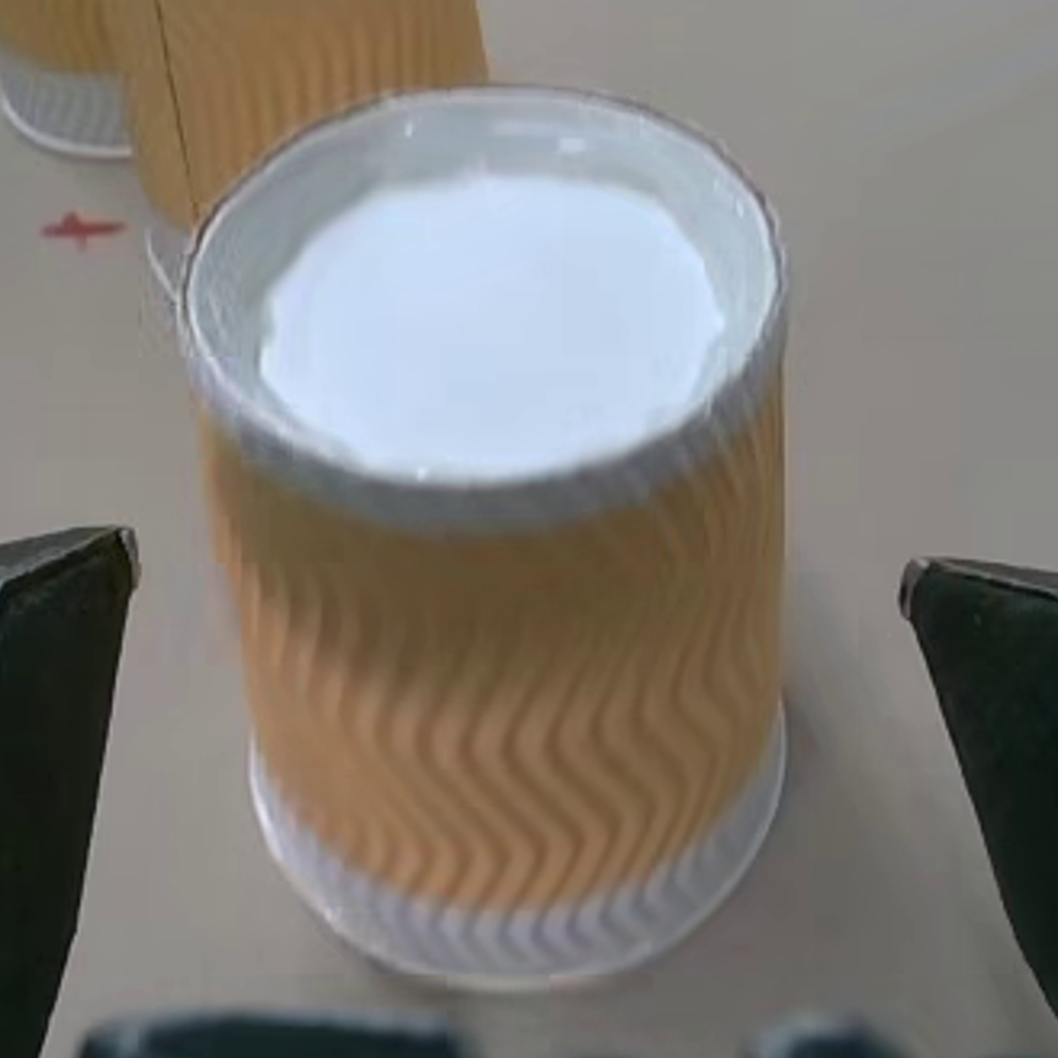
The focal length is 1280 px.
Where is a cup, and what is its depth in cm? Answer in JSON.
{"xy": [487, 316], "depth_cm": 12.4}
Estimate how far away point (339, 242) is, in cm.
13.3
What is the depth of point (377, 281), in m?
0.128
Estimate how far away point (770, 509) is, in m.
0.147
